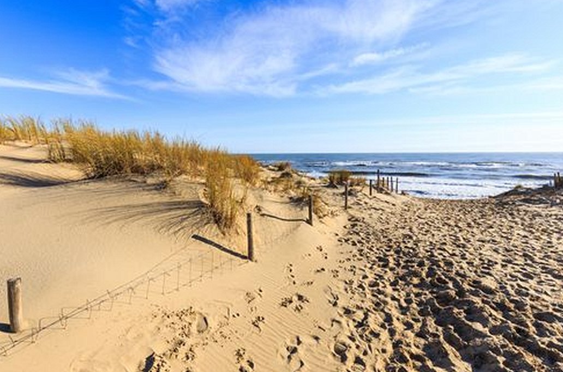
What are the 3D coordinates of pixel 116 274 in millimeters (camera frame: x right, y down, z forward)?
(-2577, 1378, 4875)

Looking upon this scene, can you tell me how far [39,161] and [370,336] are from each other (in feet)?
37.5

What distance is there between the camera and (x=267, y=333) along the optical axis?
4.67 meters

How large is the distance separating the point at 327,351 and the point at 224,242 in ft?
10.6

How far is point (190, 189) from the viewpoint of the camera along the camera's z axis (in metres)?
8.25

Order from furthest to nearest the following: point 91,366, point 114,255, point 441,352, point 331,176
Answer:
1. point 331,176
2. point 114,255
3. point 441,352
4. point 91,366

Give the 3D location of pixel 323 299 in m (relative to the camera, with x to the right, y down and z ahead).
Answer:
(0.75, 2.03, 5.79)

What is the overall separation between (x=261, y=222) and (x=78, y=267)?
458 cm

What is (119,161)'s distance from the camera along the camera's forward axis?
9.09m

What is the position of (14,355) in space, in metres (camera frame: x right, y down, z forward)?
(-2.78, 1.76, 3.22)

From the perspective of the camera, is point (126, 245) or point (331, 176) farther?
point (331, 176)

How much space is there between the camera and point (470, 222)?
12249 mm

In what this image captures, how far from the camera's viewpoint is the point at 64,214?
21.1 feet

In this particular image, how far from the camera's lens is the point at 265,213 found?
909cm

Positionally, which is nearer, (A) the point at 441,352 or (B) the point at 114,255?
(A) the point at 441,352

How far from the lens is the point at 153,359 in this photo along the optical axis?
12.1 ft

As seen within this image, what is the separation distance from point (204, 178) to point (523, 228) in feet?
34.7

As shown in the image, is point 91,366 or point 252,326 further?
point 252,326

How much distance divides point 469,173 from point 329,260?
41.2 meters

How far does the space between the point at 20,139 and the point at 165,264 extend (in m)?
11.6

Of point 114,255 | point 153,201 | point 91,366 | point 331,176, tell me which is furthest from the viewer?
point 331,176

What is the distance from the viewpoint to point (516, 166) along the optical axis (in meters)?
49.5

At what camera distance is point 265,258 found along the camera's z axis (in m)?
7.05
